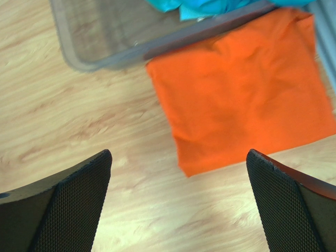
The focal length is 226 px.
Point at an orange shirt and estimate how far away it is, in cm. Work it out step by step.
Position in the image: (244, 99)
Endpoints: (167, 118), (319, 67)
Span in pixels = sqrt((319 - 167)^2 + (118 - 67)^2) = 160 px
Real span ≈ 23.3 cm
Distance from the camera = focal length * real span / span in pixels = 226 * 23.3 / 160 = 32.9 cm
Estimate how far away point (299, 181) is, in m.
0.088
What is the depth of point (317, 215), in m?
0.071
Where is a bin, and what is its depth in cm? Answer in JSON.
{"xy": [67, 44], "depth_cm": 32.2}
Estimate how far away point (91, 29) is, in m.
0.416
